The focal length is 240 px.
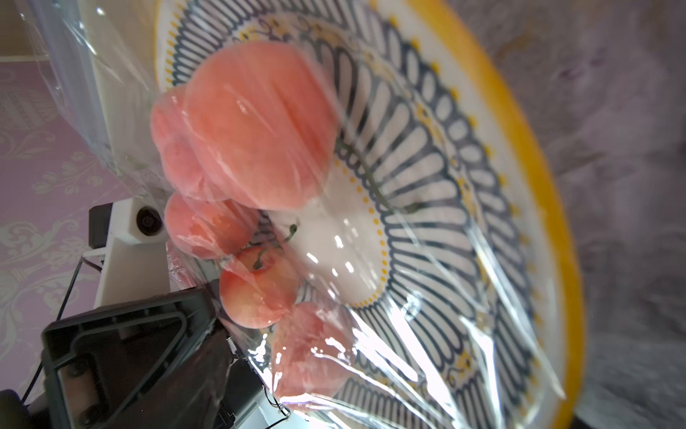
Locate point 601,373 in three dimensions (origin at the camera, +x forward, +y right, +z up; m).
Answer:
(0.075, 0.081, -0.047)

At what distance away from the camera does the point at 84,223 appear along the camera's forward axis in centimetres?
51.8

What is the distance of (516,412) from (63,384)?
181 mm

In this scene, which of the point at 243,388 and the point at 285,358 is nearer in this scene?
the point at 285,358

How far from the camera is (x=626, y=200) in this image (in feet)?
0.185

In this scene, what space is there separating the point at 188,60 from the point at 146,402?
11.6 cm

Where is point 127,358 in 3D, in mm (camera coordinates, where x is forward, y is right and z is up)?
(123, -111, -71)

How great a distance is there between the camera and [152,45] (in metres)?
0.109

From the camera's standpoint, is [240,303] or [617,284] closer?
[617,284]

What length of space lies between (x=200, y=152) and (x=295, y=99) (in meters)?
0.035

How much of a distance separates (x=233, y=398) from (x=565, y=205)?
47.2 cm

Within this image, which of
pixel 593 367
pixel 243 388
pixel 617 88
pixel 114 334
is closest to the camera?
pixel 617 88

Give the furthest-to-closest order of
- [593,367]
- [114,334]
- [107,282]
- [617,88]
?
[107,282]
[114,334]
[593,367]
[617,88]

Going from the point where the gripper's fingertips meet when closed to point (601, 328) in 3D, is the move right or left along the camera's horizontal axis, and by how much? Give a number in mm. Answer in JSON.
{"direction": "right", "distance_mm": 75}

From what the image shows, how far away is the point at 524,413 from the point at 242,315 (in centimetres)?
13.3

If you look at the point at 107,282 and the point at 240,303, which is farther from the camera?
the point at 107,282

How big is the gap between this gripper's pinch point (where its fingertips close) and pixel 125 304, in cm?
11.3

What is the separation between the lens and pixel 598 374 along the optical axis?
0.247ft

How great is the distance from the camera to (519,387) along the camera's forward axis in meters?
0.069

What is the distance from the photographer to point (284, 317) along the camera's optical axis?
137 mm

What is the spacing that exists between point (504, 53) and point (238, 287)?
15.1cm

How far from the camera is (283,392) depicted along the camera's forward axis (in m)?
0.132

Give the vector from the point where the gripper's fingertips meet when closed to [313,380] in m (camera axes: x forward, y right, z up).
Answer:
(0.035, -0.017, -0.035)

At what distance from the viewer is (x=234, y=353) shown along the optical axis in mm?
422

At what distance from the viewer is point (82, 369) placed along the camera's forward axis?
0.374 feet

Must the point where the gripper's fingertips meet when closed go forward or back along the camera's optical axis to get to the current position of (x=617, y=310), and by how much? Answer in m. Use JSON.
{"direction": "back", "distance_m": 0.029}

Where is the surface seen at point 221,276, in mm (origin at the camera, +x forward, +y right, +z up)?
(148, -75, -38)
